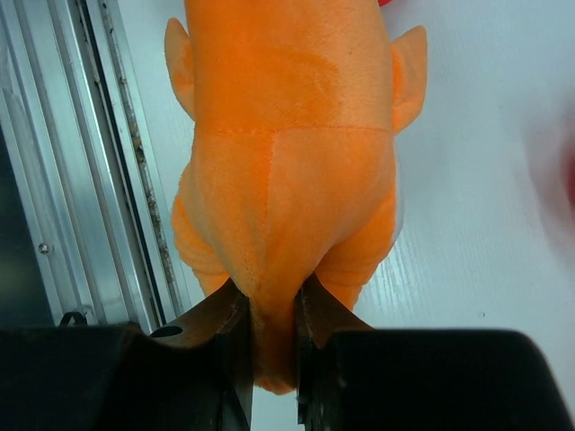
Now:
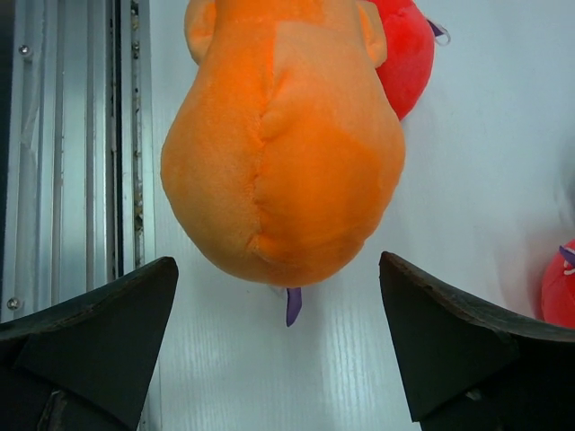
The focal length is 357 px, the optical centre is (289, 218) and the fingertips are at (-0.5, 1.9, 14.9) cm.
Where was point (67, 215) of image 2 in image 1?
[68, 157]
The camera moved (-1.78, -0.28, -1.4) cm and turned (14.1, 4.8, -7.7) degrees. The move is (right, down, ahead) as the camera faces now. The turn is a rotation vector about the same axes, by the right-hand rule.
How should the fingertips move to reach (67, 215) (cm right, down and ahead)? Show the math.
Same point in image 1: (68, 157)
Lens distortion: small
With the camera's turn undone = (68, 157) rotated by (-14.1, -4.8, 7.7) degrees = (35, 212)
Shift in x = 35 - 67 = -32 px
Pixels from centre = 35 - 289 = -254 px
Depth = (focal length * move right - pixels from centre * move ahead) / shift = (357 * (-1.78) - (-254) * (-1.4)) / (-32) = (-635.46 - 355.6) / (-32) = -991.06 / (-32) = 31.0 cm
Right of the camera ≈ -19.5 cm
Down from the camera ≈ -0.3 cm
Offset = (right, down, depth) - fingertips = (-19.5, -0.3, 31.0) - (-0.5, 1.9, 14.9) = (-19.0, -2.2, 16.1) cm
Between the fingers? no
